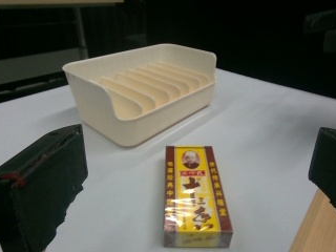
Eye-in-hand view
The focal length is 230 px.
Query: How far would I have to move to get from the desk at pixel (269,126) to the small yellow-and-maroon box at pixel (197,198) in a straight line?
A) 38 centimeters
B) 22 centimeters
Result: B
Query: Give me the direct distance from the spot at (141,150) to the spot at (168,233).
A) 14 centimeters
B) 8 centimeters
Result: A
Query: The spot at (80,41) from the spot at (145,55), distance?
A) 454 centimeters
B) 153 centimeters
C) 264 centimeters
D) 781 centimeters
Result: B
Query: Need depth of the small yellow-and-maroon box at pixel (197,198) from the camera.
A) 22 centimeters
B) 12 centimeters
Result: A
